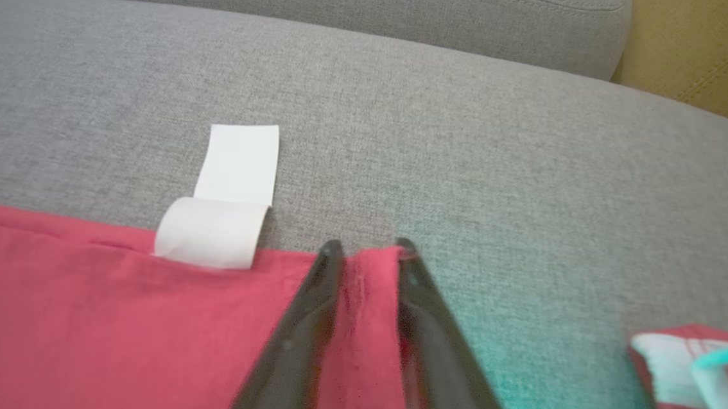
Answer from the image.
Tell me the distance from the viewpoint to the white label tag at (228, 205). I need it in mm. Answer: 100mm
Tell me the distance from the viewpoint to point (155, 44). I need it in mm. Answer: 150mm
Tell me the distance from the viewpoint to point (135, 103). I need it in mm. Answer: 126mm
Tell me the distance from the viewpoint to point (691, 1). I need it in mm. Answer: 269mm
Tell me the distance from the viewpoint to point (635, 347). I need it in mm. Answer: 90mm
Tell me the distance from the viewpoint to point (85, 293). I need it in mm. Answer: 83mm
